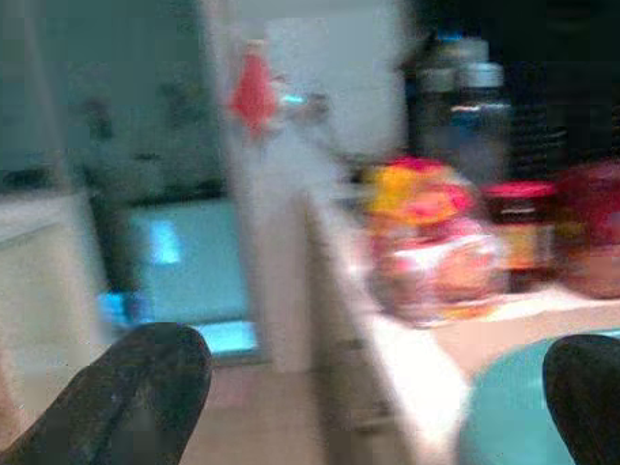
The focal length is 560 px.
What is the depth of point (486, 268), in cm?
47.5
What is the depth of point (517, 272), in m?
0.534
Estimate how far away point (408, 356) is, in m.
0.431
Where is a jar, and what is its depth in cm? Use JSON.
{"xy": [521, 205], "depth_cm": 52.2}
